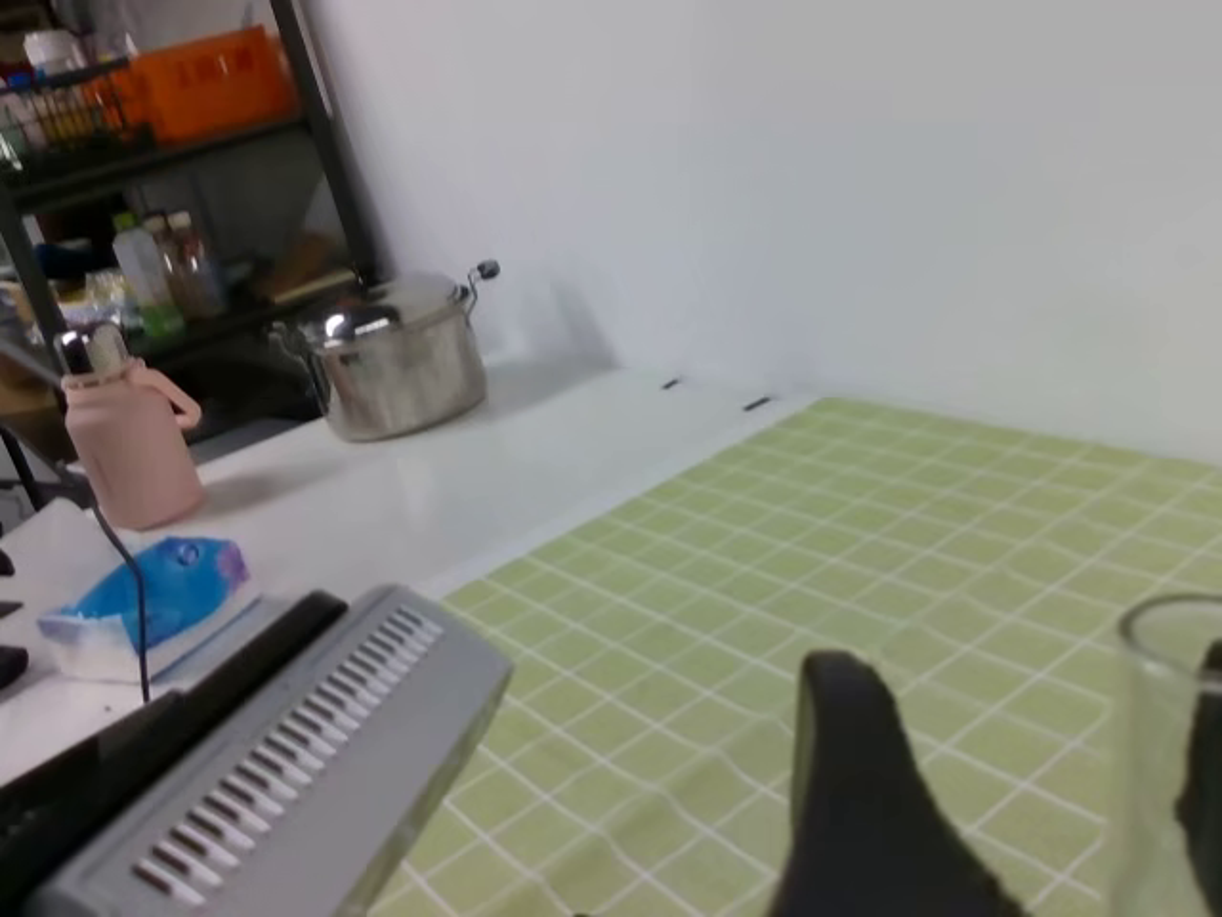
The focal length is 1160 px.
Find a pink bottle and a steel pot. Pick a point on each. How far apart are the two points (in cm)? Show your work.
Pink bottle: pixel (125, 428), depth: about 120.8 cm
Steel pot: pixel (392, 358), depth: about 132.5 cm
Offset in the image plane: about 27.0 cm
Depth offset = 132.5 - 120.8 = 11.7 cm
Distance = sqrt(offset in the image plane^2 + depth offset^2) = sqrt(27.0^2 + 11.7^2) = 29.4 cm
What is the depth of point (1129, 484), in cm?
80.1
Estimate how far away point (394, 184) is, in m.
1.765
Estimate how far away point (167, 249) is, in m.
1.890
